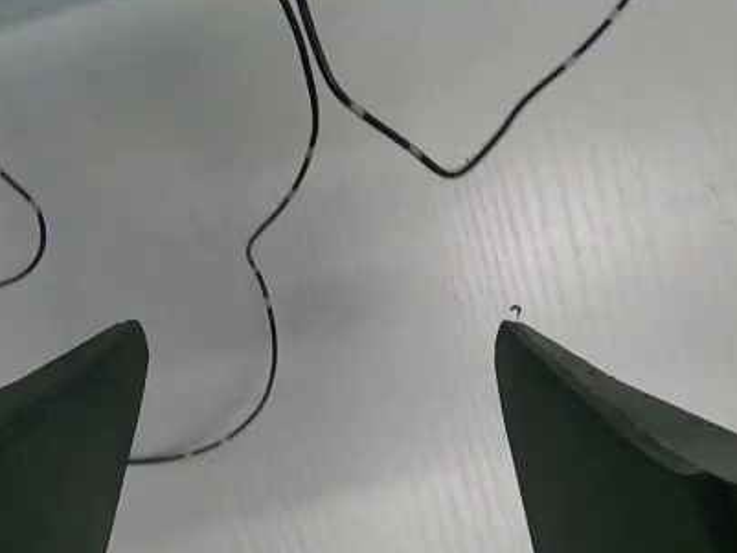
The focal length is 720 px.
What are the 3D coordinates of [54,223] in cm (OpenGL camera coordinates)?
(-9.4, 1.6, -20.4)

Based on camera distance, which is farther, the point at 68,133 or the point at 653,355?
the point at 653,355

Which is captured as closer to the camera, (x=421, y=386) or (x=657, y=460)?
(x=657, y=460)

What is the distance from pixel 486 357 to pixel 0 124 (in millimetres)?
159

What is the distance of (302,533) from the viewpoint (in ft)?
0.723

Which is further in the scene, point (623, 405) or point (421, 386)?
point (421, 386)

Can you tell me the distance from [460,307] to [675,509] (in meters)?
0.140

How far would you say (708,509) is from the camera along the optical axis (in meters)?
0.070

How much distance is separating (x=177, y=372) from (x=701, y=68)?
7.04 inches

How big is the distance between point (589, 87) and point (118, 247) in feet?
0.479

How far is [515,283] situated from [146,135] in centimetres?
11.7

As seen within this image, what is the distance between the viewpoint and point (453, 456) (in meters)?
0.221

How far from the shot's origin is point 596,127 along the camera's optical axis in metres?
0.213

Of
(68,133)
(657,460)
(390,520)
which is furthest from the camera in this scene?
(390,520)

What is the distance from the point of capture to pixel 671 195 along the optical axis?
217 millimetres

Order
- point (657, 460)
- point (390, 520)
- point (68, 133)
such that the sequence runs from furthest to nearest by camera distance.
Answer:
point (390, 520) → point (68, 133) → point (657, 460)

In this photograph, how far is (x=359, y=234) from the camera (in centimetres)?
21.1

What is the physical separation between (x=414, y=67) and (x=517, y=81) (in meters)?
0.030

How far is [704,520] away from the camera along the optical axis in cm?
7.1

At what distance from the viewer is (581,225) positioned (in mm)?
216

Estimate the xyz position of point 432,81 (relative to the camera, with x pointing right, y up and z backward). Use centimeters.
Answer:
(1.7, 5.6, -20.8)

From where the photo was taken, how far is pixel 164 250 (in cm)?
20.8

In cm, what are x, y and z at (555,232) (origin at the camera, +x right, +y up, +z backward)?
(5.4, 1.3, -21.6)
